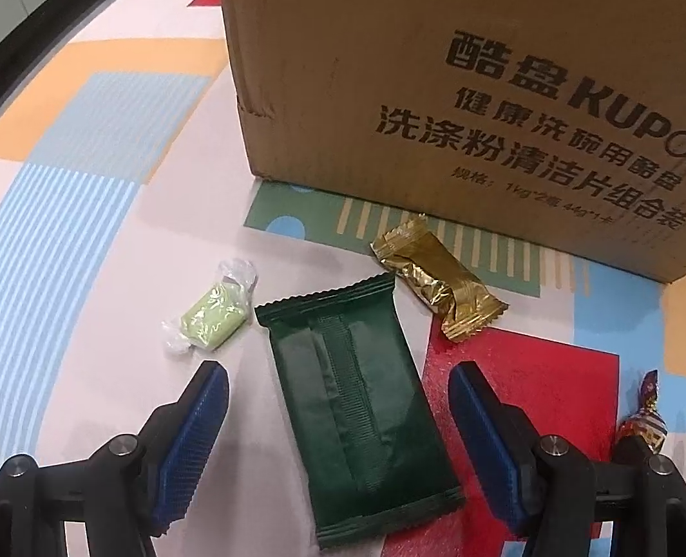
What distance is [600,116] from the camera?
0.306 feet

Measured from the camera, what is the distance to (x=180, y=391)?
137 mm

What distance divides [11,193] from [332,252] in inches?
7.66

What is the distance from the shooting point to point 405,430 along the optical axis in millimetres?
128

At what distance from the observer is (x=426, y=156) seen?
13.4cm

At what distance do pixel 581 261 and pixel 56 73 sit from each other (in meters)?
0.370

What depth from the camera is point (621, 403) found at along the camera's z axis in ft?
0.467

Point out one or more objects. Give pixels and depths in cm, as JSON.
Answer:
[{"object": "corrugated cardboard box", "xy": [472, 53], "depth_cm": 9.0}, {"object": "dark green packet", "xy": [356, 407], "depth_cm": 13.0}, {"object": "crinkled gold foil packet", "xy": [437, 288], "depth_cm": 14.9}, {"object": "small pale green sweet", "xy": [214, 320], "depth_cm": 13.9}]

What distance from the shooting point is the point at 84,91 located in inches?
7.99

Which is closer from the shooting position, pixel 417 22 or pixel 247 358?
pixel 417 22

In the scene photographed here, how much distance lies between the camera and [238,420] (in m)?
0.134

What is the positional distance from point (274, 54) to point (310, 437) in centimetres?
12.3

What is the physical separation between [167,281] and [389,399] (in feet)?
0.330

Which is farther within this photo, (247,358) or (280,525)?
(247,358)

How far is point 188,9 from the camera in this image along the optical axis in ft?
0.804

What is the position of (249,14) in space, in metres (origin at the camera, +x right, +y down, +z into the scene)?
(-0.026, -0.074, 0.092)

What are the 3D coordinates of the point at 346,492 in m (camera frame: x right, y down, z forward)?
(0.001, 0.072, 0.119)

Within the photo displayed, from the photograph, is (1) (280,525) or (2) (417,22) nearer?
(2) (417,22)
